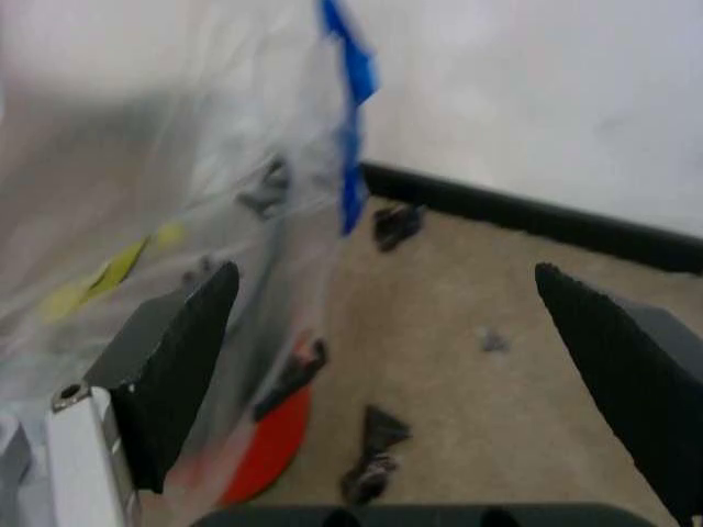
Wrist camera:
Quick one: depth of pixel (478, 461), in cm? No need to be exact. 41 cm
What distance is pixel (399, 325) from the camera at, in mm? 505 mm
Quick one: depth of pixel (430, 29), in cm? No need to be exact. 42 cm
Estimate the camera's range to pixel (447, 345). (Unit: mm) 485 mm
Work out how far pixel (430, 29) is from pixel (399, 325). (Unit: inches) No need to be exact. 11 in
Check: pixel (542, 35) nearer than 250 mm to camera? no
